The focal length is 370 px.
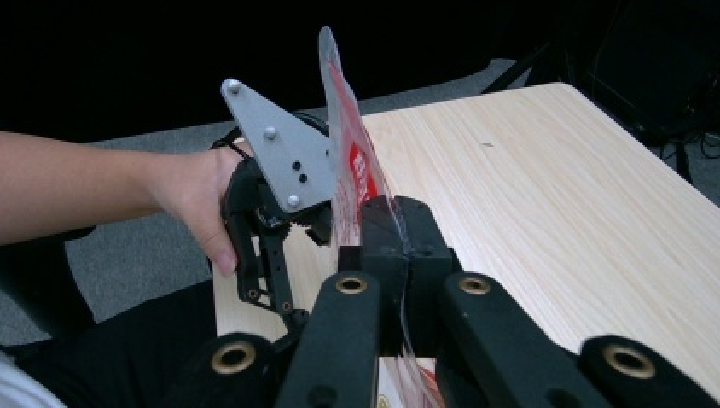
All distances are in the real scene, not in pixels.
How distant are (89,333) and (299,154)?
0.39 meters

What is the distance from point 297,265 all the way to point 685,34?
4.896ft

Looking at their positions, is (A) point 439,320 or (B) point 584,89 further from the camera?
(B) point 584,89

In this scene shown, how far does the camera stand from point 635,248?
0.41m

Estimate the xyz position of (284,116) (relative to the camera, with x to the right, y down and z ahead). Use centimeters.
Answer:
(-4.0, -4.6, 19.7)

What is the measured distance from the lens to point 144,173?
0.27 metres

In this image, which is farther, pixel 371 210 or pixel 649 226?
pixel 649 226

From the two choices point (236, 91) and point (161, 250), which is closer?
point (236, 91)

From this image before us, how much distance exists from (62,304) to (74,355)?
123mm

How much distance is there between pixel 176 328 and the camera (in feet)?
1.35

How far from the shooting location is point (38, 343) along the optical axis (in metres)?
0.43

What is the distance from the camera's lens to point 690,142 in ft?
4.67

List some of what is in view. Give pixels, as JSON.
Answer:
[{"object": "bag", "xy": [350, 159]}]

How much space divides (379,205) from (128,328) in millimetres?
423

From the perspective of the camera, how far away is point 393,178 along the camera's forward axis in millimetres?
474

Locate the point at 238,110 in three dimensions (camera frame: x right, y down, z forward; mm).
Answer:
(-60, -46, 182)

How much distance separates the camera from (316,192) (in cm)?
21.1

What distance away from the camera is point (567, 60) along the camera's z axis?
1.36 meters
